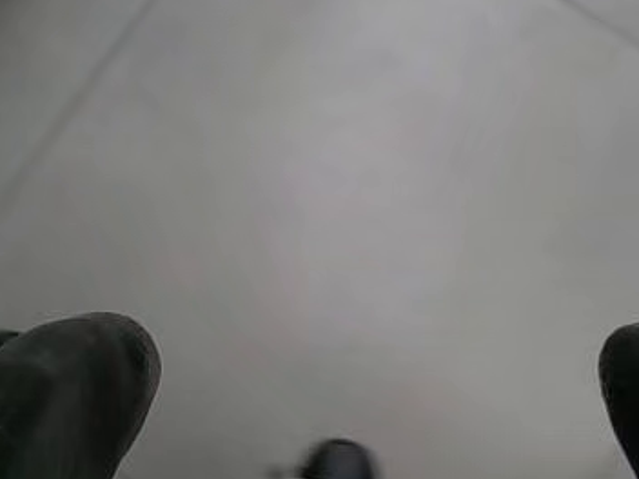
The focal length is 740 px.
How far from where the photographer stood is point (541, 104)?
2.069 ft

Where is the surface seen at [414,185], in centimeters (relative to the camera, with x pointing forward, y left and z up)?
(63.3, -8.1, 4.5)

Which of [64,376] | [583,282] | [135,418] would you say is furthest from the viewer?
[583,282]

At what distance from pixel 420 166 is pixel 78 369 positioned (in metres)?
0.572

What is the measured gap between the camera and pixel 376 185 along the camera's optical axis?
63.6 centimetres

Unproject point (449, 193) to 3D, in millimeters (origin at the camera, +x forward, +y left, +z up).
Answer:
(630, -110, 39)

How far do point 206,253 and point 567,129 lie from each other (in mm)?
326

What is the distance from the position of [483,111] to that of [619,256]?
0.166 m

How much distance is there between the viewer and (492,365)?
1.998ft

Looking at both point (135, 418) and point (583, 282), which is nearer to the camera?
point (135, 418)

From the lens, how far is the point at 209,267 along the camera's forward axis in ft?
2.113

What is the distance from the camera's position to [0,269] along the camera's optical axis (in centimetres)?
66.6

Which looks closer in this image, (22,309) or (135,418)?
(135,418)

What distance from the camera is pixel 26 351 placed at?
0.078 m

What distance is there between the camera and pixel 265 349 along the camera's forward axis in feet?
2.068

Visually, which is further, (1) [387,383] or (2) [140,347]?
(1) [387,383]

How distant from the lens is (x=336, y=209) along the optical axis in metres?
0.638

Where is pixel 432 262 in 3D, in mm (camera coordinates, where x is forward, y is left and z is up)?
(624, -96, -20)

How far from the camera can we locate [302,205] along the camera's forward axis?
0.642 m

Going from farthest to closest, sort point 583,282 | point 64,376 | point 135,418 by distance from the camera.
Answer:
1. point 583,282
2. point 135,418
3. point 64,376

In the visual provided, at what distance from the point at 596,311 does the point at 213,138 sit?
359mm

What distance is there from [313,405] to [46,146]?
1.108ft

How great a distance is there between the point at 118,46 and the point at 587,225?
1.450 feet
